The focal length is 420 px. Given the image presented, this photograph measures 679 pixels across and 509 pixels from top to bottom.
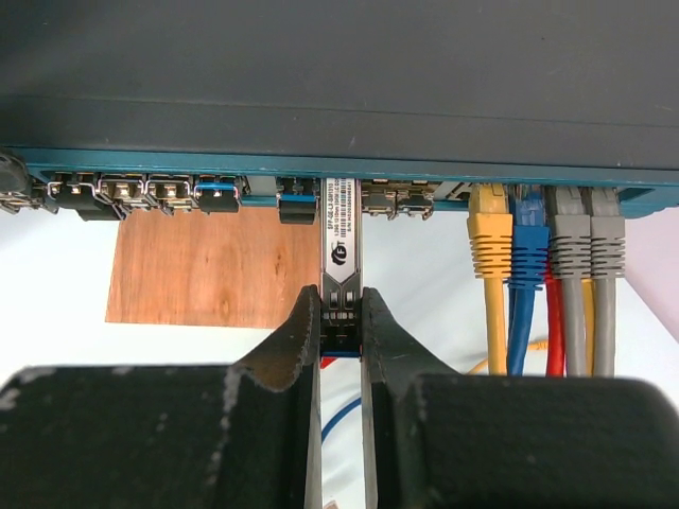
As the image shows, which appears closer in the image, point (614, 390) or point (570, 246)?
point (614, 390)

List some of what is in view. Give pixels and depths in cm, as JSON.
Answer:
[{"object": "switch", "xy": [318, 74], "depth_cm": 13.0}, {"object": "plug", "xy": [341, 240], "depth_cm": 13.0}]

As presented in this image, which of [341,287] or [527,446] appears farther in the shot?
[341,287]

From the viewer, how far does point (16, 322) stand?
33.3 cm

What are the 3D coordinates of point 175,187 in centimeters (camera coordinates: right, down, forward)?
(-5.3, -2.2, 13.0)

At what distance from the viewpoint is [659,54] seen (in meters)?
0.14

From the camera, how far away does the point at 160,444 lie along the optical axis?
36 millimetres

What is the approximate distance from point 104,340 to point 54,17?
10.84 inches

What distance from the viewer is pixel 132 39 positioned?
127 millimetres

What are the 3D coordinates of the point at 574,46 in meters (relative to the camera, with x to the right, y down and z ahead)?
(0.079, -0.073, 0.141)

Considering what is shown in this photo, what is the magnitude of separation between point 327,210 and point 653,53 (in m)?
0.13

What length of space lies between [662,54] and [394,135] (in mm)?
102

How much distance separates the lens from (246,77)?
0.420ft

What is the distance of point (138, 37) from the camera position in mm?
127

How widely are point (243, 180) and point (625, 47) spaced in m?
0.14

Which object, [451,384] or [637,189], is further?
[637,189]

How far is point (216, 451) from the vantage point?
0.04 meters

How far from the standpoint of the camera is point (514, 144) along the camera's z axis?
0.13m
